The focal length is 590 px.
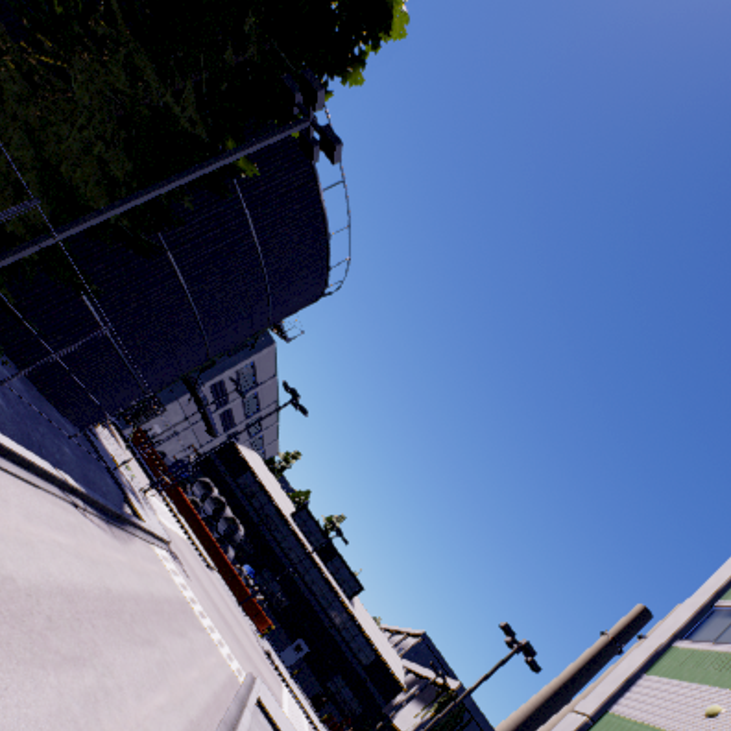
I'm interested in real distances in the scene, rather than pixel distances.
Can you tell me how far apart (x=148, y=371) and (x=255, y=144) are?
39.1 feet

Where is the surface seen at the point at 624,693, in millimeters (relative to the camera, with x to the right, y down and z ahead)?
(7020, 8878, 14828)

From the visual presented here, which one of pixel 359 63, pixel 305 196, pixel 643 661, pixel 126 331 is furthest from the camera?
pixel 305 196

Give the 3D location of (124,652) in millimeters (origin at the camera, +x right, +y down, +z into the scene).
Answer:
(-4530, 5429, 10724)

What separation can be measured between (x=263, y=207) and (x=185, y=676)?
1562cm

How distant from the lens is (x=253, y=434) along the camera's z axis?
247 feet

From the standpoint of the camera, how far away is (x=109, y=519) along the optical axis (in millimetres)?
17851

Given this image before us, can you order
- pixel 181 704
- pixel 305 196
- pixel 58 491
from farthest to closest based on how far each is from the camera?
1. pixel 305 196
2. pixel 58 491
3. pixel 181 704

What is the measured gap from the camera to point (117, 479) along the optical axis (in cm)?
2417

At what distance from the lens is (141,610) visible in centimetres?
1423

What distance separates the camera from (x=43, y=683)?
6935mm

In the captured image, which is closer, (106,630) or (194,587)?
(106,630)

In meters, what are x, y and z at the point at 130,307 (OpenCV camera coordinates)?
(-8.12, -1.88, 21.12)

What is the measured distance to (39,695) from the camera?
6.67m

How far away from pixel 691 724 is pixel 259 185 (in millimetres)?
20313

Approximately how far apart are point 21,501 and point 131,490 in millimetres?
16287

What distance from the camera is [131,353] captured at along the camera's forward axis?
22430 millimetres

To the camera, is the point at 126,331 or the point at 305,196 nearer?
the point at 126,331

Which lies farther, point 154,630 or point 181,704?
point 154,630

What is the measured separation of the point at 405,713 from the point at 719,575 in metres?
42.4

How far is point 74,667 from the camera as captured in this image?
8.14 metres

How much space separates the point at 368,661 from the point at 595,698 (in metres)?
43.4

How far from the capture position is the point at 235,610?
136 feet
